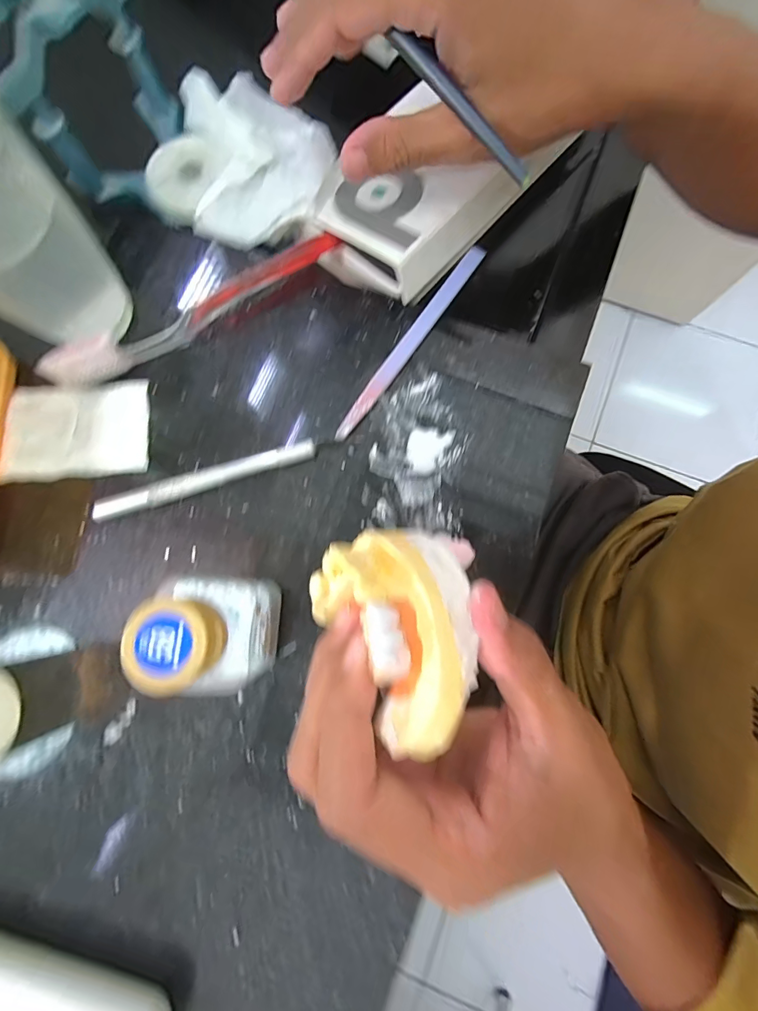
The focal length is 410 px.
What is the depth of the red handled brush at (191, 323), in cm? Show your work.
Opposite edges: (39, 374), (341, 242)
Real span across the line of sight ≈ 18.1 cm
Span in pixels = √((341 − 39)² + (374 − 242)²) = 330 px
Depth = focal length × real span ÷ span in pixels = 410 × 18.1 ÷ 330 = 22.5 cm
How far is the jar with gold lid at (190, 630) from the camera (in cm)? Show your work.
Opposite edges: (120, 640), (278, 640)
Real span across the line of sight ≈ 6.6 cm
Span in pixels = 278 − 120 = 158 px
Depth = focal length × real span ÷ span in pixels = 410 × 6.6 ÷ 158 = 17.1 cm
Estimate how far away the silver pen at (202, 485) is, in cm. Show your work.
Opposite edges: (91, 515), (316, 445)
Real span across the line of sight ≈ 12.3 cm
Span in pixels = √((316 − 91)² + (515 − 445)²) = 236 px
Depth = focal length × real span ÷ span in pixels = 410 × 12.3 ÷ 236 = 21.4 cm
